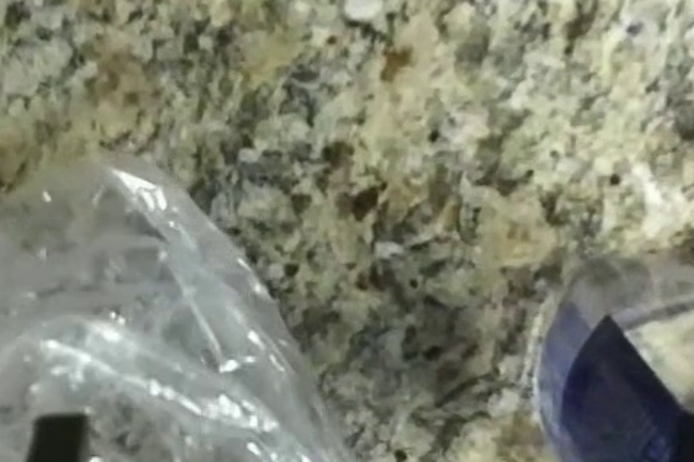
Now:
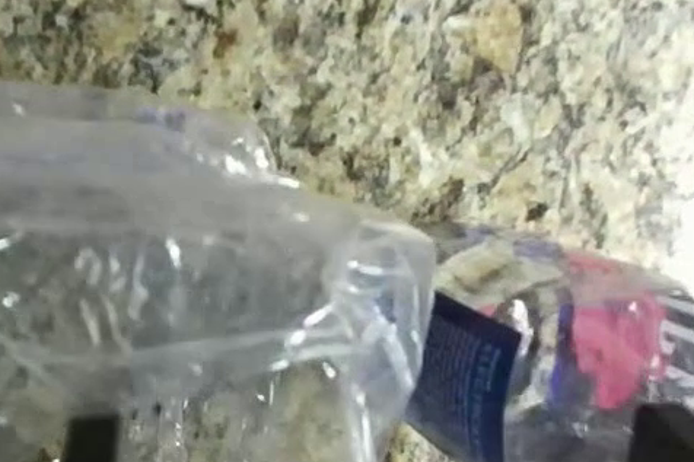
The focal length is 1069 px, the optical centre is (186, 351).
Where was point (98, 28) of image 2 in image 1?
[246, 50]
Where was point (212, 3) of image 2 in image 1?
[380, 18]
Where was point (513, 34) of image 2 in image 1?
out of view
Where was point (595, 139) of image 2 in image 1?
out of view
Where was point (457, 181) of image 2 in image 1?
out of view
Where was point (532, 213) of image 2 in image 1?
out of view
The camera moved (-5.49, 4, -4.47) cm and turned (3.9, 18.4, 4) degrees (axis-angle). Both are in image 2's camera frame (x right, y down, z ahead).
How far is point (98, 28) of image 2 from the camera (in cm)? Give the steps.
Same point in image 1: (246, 50)
Lens distortion: small
With the camera's turn undone = (246, 50) rotated by (-3.9, -18.4, -4) degrees = (-122, 127)
Parallax in x = -122 - 98 = -220 px
Pixels from centre = -122 - 186 = -308 px
Depth = (focal length * move right - pixels from centre * move ahead) / parallax = (1069 * (-5.49) - (-308) * (-4.47)) / (-220) = (-5868.81 - 1376.76) / (-220) = -7245.57 / (-220) = 32.9 cm
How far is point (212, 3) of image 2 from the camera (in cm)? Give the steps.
Same point in image 1: (380, 18)
Lens distortion: small
With the camera's turn undone = (380, 18) rotated by (-3.9, -18.4, -4) degrees = (13, 97)
Parallax in x = 13 - 212 = -199 px
Pixels from centre = 13 - 186 = -173 px
Depth = (focal length * move right - pixels from centre * move ahead) / parallax = (1069 * (-5.49) - (-173) * (-4.47)) / (-199) = (-5868.81 - 773.31) / (-199) = -6642.12 / (-199) = 33.4 cm
